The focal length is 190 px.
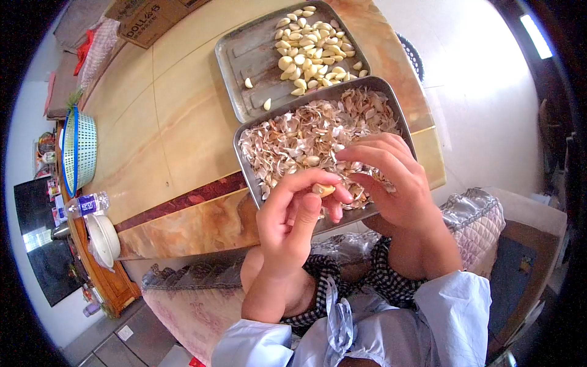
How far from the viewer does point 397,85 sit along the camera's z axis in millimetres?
260

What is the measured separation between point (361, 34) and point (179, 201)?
0.500 metres

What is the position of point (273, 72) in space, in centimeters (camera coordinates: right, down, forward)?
(-3.2, -18.7, 28.4)

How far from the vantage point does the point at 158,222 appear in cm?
37.6

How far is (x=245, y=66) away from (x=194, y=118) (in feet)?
0.463

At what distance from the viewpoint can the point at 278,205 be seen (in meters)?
0.147

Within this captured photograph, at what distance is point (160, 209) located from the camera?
371mm

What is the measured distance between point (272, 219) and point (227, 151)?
0.698 ft

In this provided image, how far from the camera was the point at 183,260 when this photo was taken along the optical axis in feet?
2.937

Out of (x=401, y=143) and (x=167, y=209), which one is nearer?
(x=401, y=143)

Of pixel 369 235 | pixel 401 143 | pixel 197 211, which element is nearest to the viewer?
pixel 401 143

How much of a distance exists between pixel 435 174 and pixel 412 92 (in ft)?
0.514

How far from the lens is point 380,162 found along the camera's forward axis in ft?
0.437

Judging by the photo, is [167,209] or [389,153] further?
[167,209]

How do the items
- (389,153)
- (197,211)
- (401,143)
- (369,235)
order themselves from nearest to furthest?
(389,153), (401,143), (197,211), (369,235)

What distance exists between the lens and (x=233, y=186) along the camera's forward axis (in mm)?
331

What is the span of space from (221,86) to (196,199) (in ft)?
0.751

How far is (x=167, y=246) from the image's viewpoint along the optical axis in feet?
1.257

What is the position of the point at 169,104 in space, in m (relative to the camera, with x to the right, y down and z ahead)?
(-0.269, -0.167, 0.320)

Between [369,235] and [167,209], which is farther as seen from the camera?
[369,235]

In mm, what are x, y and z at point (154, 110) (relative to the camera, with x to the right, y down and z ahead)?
(-322, -164, 329)

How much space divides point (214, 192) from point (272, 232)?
0.741 feet

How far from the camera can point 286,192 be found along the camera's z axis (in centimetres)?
14.4
